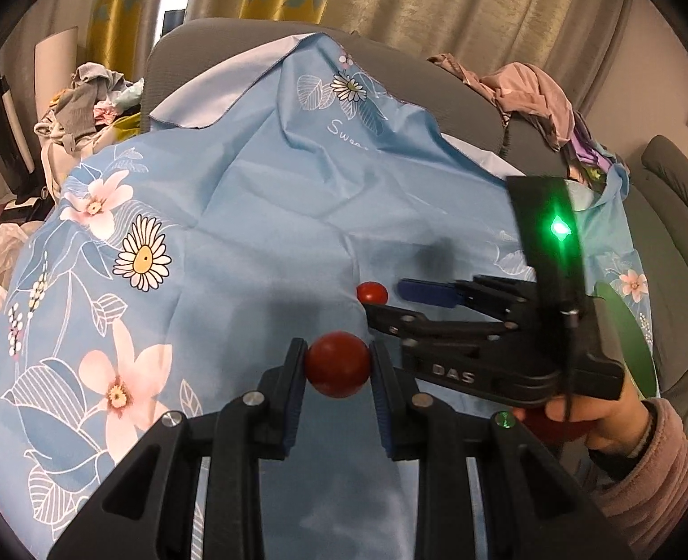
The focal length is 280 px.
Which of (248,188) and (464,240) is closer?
(248,188)

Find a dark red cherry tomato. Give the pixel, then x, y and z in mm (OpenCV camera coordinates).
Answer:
(339,364), at (-2, 33, 103)

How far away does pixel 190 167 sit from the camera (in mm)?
249

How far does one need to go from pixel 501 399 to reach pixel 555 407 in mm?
34

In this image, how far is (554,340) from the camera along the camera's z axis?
3.70 inches

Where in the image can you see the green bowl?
[628, 340]

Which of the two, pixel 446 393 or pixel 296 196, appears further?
pixel 296 196

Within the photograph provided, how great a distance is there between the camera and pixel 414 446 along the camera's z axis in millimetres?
66

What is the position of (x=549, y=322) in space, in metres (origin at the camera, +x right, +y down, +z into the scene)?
(0.091, 0.019, 0.096)

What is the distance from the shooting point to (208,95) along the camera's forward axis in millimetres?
330

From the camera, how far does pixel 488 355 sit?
0.110 metres

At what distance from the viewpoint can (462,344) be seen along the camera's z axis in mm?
123

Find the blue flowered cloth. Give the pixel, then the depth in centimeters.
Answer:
(251, 218), 22.1 centimeters

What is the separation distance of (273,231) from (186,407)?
14.7 centimetres

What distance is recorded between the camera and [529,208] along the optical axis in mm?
90

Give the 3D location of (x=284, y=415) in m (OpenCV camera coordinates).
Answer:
(-0.018, 0.040, 0.074)

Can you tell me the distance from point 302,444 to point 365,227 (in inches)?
7.29

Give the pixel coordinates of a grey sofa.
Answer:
[233,43]

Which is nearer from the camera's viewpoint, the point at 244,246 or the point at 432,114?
the point at 244,246

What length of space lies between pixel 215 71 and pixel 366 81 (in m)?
0.240

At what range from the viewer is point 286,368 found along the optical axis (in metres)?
0.095
